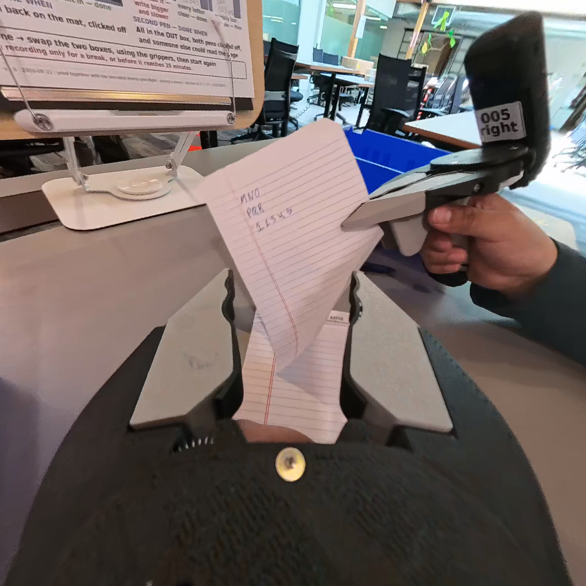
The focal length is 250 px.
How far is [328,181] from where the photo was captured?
0.652 ft

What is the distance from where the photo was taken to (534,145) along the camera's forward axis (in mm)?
202

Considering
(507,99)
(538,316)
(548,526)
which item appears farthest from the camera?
(538,316)

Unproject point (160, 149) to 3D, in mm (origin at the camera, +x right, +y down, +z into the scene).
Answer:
(-1445, -1565, 2679)

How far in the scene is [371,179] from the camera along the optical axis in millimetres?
337

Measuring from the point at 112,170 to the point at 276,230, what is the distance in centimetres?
41.8

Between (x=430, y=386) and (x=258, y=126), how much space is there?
11.835 feet

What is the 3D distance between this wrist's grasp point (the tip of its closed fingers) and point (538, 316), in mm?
278

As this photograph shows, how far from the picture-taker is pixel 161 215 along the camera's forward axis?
355 mm

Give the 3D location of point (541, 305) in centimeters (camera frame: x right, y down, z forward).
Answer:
(25.1, 1.2, 24.9)

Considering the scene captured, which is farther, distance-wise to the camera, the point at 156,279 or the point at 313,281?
the point at 156,279

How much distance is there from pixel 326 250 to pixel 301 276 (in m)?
0.031

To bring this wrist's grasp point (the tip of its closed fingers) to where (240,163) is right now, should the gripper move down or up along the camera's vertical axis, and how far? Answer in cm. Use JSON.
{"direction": "up", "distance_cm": 8.8}

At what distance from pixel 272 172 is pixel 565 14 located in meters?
8.082

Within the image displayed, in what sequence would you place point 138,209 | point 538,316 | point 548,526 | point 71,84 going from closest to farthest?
point 548,526 → point 71,84 → point 538,316 → point 138,209

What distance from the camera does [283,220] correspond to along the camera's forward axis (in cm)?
20.3

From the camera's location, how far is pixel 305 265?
214 millimetres

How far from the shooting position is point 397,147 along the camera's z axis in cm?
47.5

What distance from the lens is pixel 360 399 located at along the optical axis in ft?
0.225

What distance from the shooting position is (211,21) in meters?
0.274

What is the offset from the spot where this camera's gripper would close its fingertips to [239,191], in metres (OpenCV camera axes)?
(-0.043, -0.067, 0.045)

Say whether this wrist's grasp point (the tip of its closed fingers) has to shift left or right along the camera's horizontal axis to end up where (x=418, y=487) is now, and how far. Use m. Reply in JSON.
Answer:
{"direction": "right", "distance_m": 0.024}

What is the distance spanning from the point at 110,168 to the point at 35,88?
0.262 meters

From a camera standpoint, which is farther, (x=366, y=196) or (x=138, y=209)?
(x=138, y=209)

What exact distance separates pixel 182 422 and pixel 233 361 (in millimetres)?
21

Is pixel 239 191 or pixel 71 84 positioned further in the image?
pixel 71 84

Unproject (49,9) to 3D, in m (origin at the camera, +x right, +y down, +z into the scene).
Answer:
(-0.195, -0.228, 0.197)
